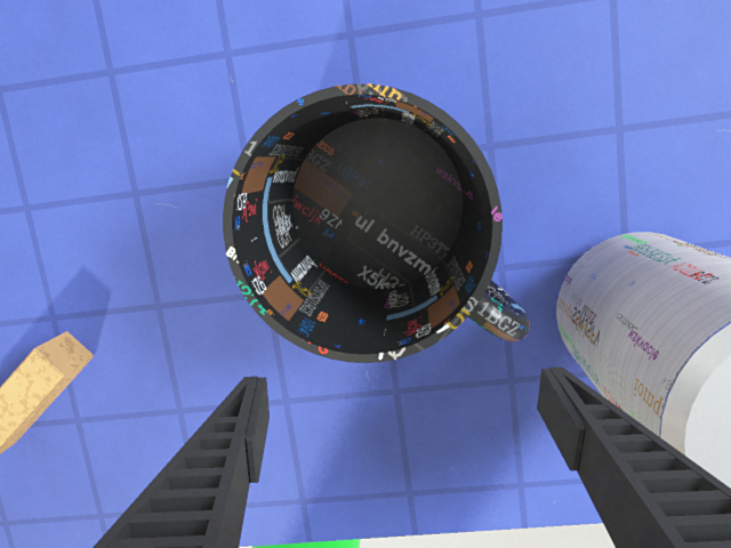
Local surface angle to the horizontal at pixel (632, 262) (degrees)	90
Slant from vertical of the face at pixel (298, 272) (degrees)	3
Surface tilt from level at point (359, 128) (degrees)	1
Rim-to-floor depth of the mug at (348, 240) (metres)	0.08
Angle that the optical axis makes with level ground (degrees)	77
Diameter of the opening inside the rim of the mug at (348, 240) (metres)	0.08
